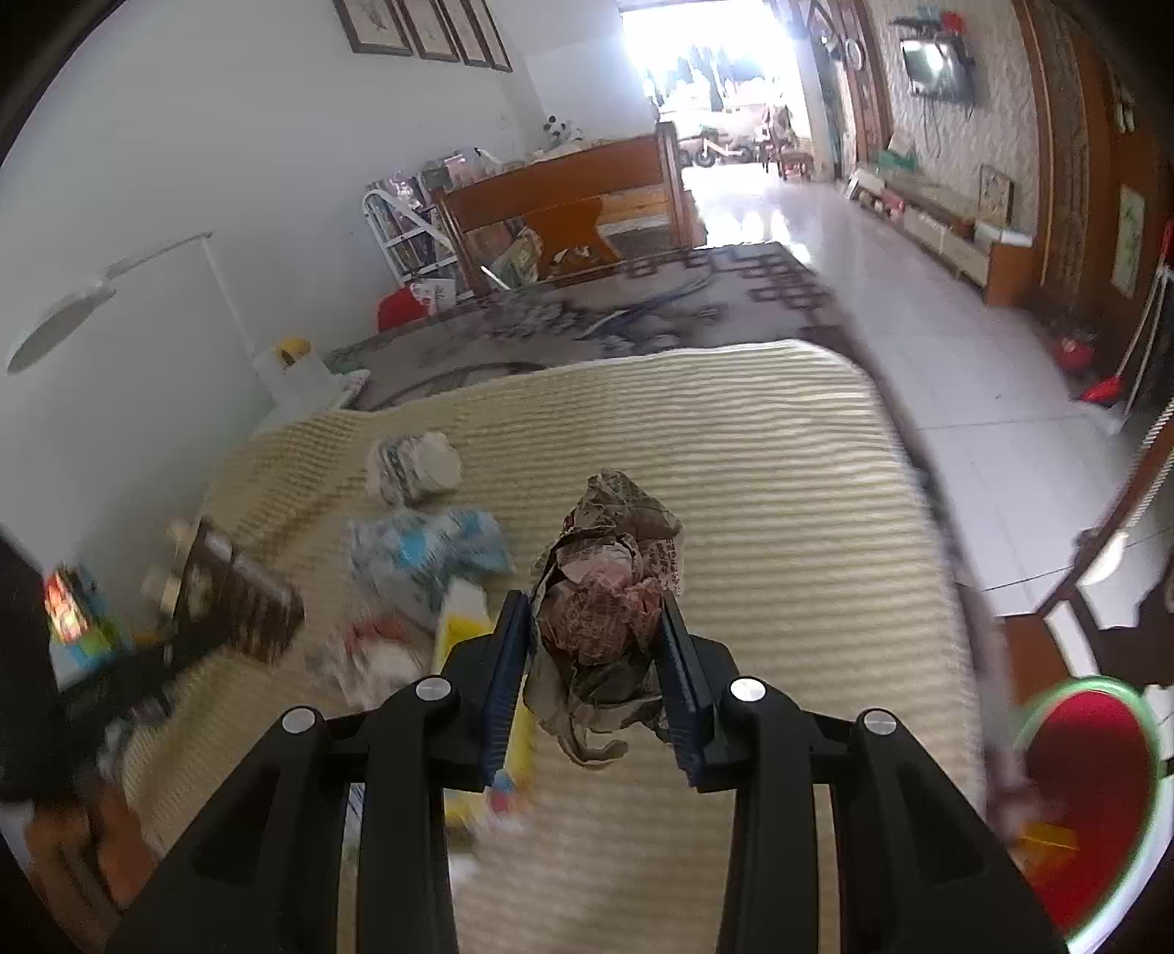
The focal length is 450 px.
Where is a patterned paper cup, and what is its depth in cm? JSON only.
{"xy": [412, 461], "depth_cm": 35.4}
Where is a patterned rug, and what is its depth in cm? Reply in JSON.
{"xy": [660, 309], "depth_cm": 49.8}
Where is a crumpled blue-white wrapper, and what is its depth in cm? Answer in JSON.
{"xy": [417, 551], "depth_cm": 27.1}
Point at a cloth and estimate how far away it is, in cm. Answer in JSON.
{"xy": [771, 478], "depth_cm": 29.0}
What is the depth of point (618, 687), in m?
0.109
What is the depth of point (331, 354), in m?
0.809
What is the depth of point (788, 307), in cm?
43.5
